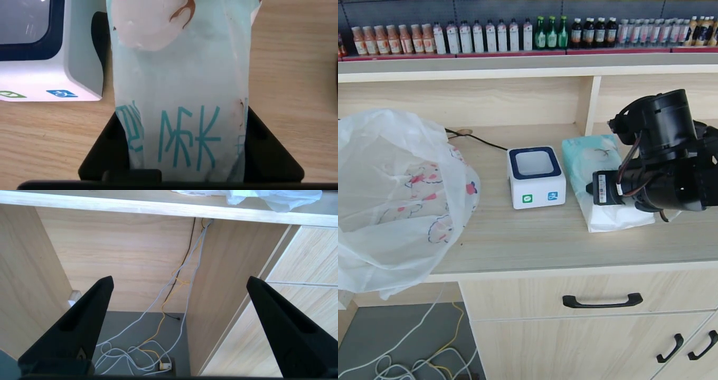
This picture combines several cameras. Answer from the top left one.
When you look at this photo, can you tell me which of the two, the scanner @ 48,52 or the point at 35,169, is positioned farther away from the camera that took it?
the point at 35,169

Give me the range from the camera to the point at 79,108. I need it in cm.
16 centimeters

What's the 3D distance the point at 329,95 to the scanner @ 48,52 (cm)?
22 centimeters

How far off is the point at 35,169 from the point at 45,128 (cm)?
4 centimeters

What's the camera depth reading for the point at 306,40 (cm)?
16 centimeters

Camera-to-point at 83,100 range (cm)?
15 centimeters

